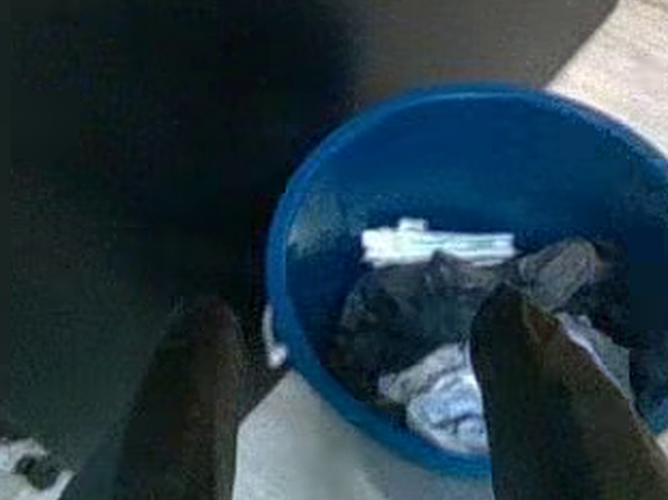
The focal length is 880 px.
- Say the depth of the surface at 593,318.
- About 25.5 in
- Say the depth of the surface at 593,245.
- About 25.8 in
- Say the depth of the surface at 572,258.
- About 24.3 in
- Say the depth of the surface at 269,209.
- About 24.0 in
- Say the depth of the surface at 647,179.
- About 23.8 in
